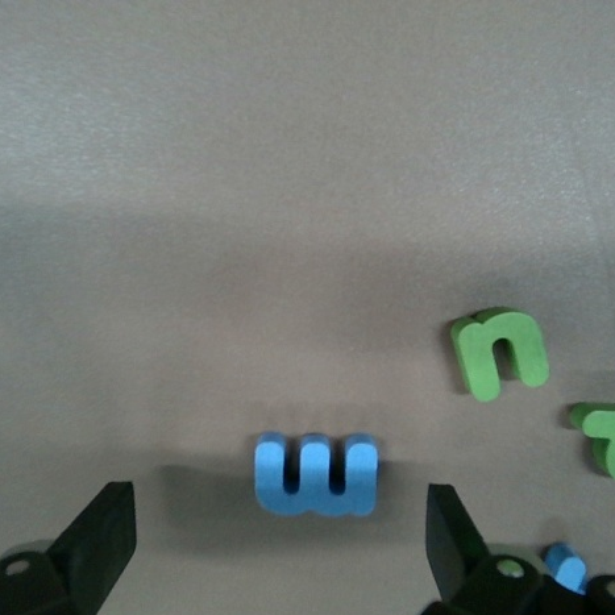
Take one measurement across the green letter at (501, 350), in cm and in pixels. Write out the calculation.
Actual size ≈ 2.3 cm
Edges: (460, 363), (541, 339)
Apparent size = sqrt((541 - 460)^2 + (363 - 339)^2) = 84 px
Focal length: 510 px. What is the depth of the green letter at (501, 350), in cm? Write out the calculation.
Depth = focal length * actual size / apparent size = 510 * 2.3 / 84 = 14.0 cm
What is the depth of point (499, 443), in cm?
15.8
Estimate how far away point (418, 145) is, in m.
0.14
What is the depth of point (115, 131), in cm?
13.8
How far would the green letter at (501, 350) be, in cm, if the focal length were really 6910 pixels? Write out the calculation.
Depth = focal length * actual size / apparent size = 6910 * 2.3 / 84 = 189.2 cm
